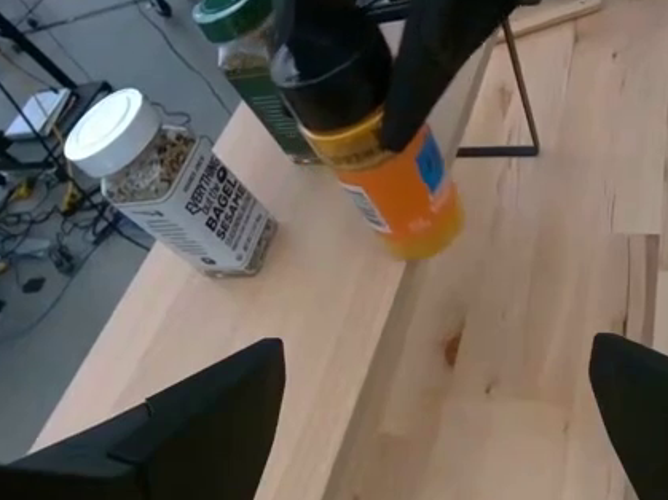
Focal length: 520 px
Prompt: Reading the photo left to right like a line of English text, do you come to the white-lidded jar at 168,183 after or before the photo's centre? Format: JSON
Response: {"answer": "before"}

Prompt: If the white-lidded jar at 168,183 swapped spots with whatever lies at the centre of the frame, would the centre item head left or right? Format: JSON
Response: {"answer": "left"}

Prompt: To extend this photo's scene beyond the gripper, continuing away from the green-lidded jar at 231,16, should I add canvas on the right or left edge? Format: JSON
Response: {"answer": "right"}

